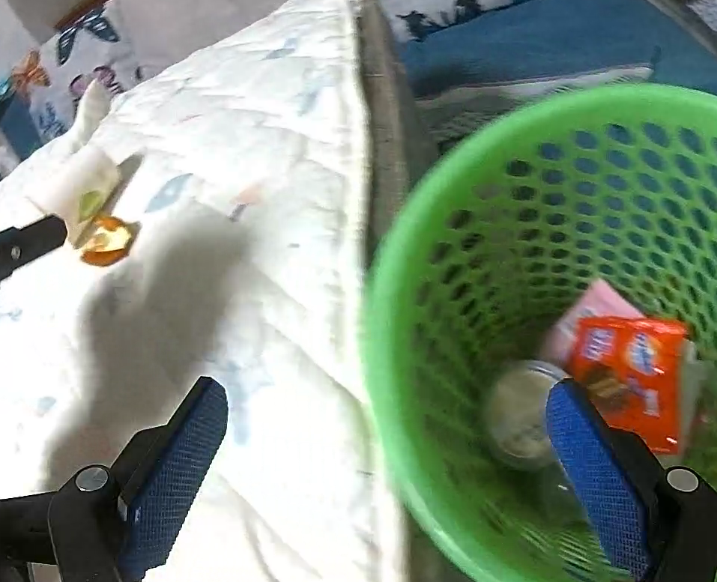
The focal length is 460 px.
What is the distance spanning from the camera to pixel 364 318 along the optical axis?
0.683ft

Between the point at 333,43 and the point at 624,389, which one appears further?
the point at 333,43

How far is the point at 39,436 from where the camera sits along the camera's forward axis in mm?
261

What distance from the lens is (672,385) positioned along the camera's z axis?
0.249 metres

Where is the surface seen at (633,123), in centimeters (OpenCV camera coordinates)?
(15.7, -9.5, 21.9)

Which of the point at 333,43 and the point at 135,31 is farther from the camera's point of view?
the point at 135,31

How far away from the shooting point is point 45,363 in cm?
30.0

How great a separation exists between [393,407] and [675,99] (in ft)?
0.729

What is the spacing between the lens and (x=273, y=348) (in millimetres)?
221

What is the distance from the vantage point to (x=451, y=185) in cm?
22.1

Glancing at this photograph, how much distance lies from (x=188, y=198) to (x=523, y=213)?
0.238m

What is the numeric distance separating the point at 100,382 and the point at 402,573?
21.9 cm

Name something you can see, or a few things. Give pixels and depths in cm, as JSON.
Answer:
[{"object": "orange packet", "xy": [634, 368], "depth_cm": 27.1}, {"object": "green perforated basket", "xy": [646, 114], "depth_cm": 21.1}, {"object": "wrapper", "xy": [84, 185], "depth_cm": 35.1}, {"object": "round lid", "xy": [518, 413], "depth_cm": 27.0}]

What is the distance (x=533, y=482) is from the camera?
0.897 ft

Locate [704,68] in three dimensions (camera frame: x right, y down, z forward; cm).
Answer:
(60.3, -38.1, 56.8)

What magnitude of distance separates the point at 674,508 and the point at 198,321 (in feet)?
0.792

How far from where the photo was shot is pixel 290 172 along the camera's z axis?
0.291m

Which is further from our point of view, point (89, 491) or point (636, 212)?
point (636, 212)
